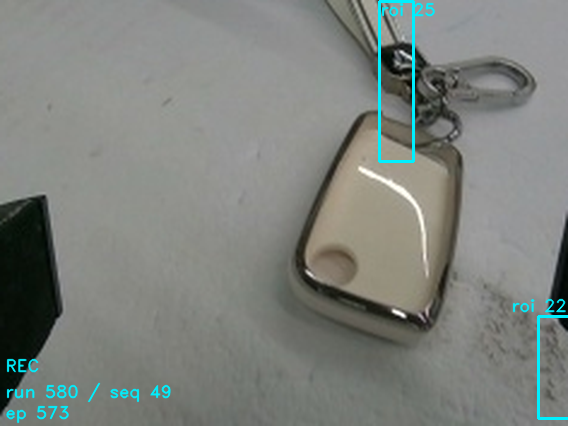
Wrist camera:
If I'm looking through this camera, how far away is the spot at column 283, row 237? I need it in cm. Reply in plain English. That's 15.8 cm.
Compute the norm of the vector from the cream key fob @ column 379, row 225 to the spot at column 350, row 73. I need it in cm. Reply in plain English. Looks like 7.3 cm.
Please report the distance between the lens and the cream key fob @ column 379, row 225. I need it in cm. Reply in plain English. I'd say 15.1 cm.
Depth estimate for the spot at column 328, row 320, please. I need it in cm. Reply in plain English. Estimated at 14.4 cm.
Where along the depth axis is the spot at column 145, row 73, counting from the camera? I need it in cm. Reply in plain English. I'd estimate 19.7 cm.
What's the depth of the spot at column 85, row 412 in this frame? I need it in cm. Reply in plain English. Depth: 13.0 cm.
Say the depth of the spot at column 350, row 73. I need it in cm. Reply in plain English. Estimated at 19.8 cm.
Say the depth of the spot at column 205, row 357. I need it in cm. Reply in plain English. Its depth is about 13.8 cm.
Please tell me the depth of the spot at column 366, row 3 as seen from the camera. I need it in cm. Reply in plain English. 20.4 cm or so.
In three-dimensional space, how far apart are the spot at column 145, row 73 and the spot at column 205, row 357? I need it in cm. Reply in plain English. Best guess: 11.4 cm.
